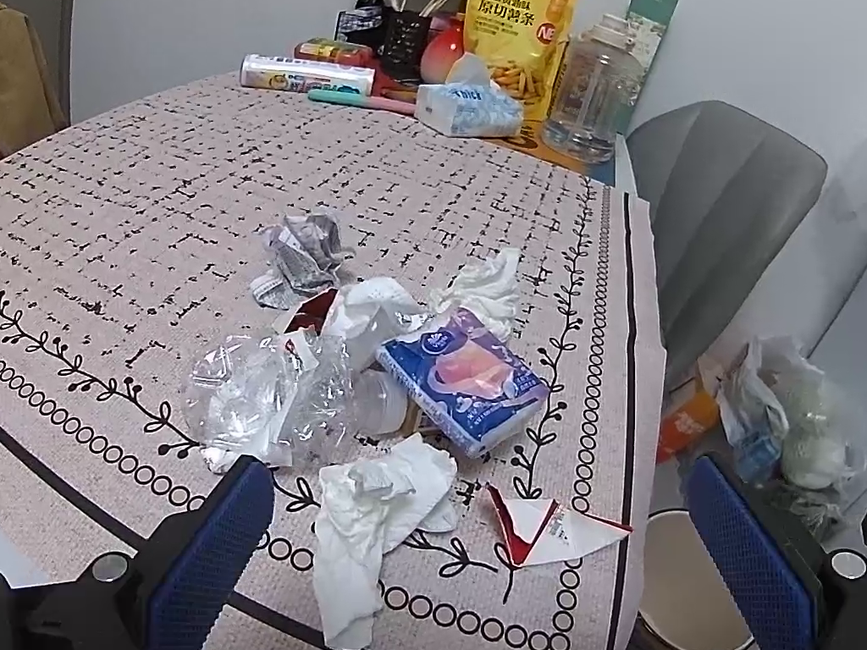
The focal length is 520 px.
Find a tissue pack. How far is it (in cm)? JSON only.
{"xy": [466, 379], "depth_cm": 24.0}
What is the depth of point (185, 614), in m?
0.066
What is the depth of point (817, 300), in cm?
116.9
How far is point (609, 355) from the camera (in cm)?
37.8
